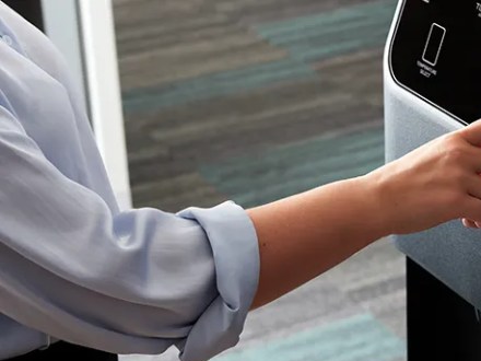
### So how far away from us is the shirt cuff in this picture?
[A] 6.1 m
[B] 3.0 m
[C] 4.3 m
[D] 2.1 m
[D]

